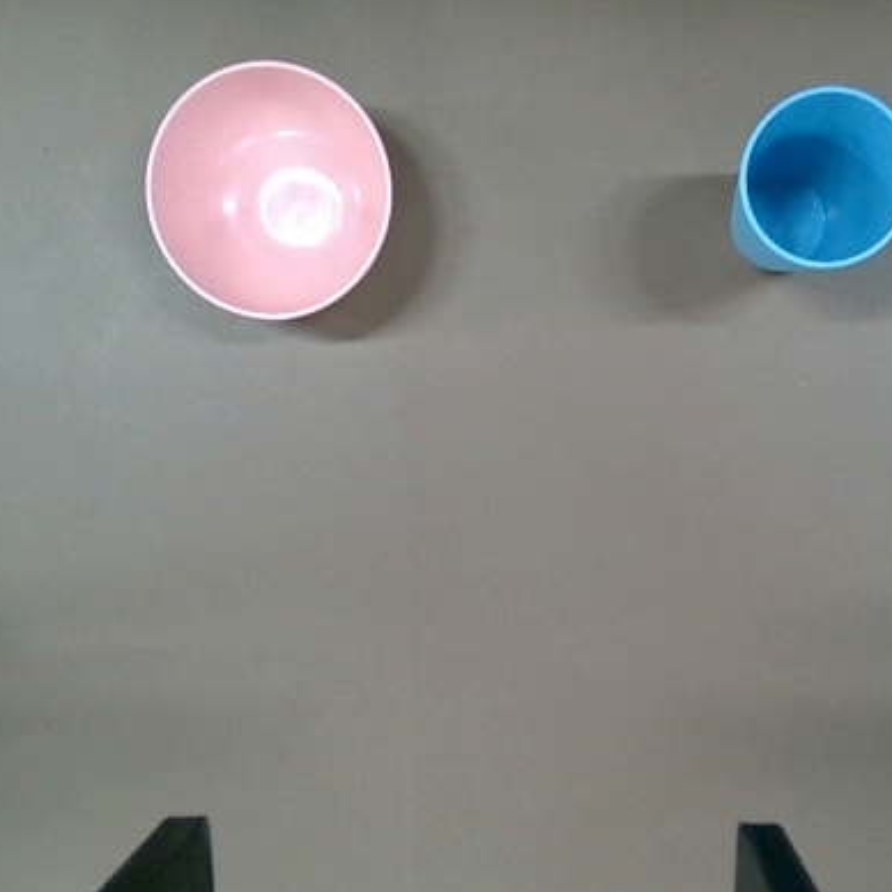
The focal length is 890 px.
170 millimeters: is the bowl located at (267,159) wider than that? Return a boolean.
false
Estimate how far from the lens the bowl located at (267,159) is. Measure in millimeters.
513 millimeters
